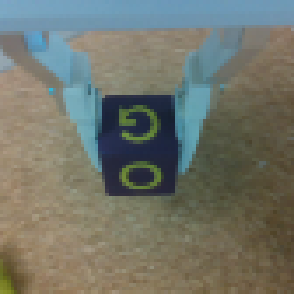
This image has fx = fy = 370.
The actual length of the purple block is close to 53mm.
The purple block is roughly 35mm across.
